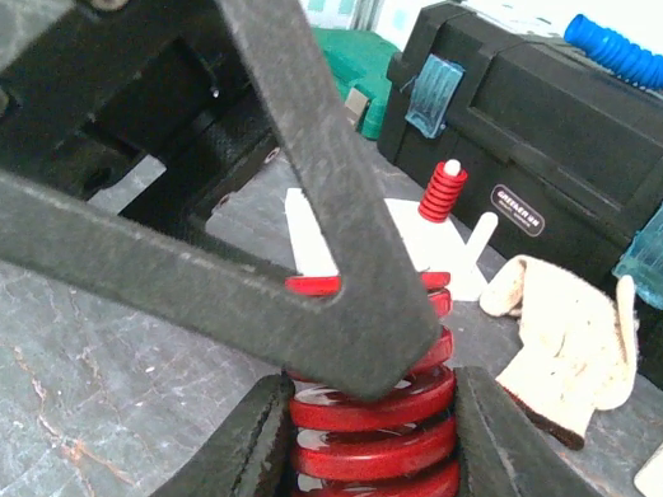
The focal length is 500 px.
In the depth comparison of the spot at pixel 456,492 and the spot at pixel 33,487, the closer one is the spot at pixel 456,492.
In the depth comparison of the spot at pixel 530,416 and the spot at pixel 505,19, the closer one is the spot at pixel 530,416.
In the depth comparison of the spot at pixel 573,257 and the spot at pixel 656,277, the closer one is the spot at pixel 656,277.
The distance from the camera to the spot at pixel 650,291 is 34.6 centimetres.
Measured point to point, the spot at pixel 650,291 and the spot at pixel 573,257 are 6.4 centimetres apart.
